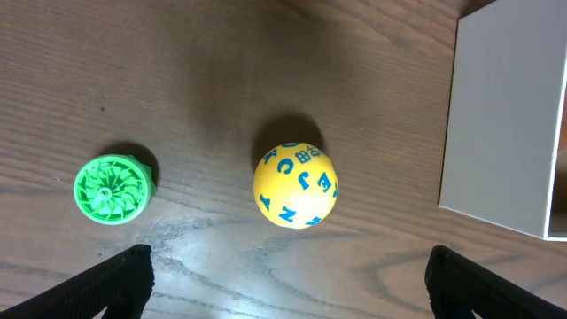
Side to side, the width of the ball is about 6.2 centimetres.
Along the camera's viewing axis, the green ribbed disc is 20.5 centimetres out.
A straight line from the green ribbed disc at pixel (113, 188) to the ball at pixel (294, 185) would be 13.0 centimetres long.
